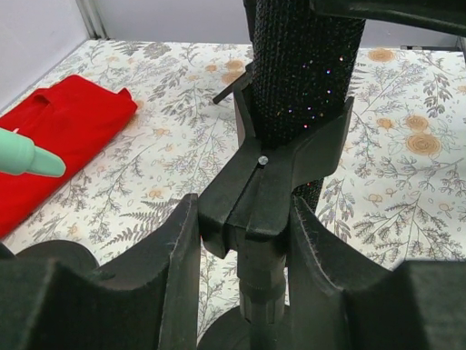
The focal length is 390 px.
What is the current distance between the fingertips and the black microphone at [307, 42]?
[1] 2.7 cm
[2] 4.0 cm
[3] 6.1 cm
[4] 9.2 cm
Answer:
[3]
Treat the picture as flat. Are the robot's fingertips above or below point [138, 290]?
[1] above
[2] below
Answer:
[1]
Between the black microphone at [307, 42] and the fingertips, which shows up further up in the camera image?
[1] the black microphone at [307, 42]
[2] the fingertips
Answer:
[1]
